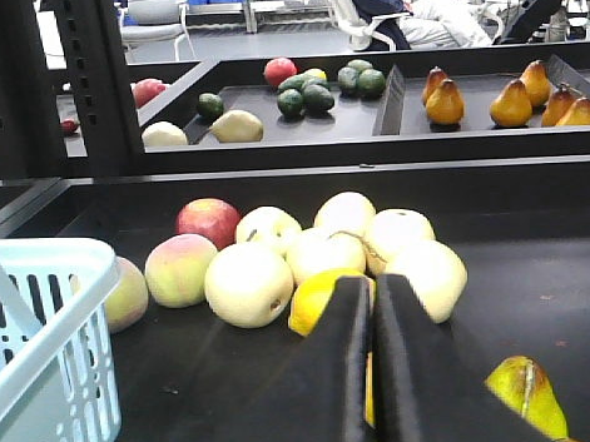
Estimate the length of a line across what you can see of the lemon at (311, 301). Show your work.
Actual size ≈ 7.3 cm
Edge pixels: (288, 325), (344, 268)
Size in the image = sqrt((344 - 288)^2 + (325 - 268)^2) = 80 px
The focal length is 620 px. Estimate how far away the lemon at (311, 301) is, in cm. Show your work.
Distance from the camera = focal length * actual size / size in the image = 620 * 7.3 / 80 = 56.6 cm
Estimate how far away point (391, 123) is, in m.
1.175
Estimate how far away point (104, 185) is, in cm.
83.0
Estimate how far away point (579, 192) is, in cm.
81.8
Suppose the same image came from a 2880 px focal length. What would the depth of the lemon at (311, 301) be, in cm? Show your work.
Distance from the camera = focal length * actual size / size in the image = 2880 * 7.3 / 80 = 262.8 cm
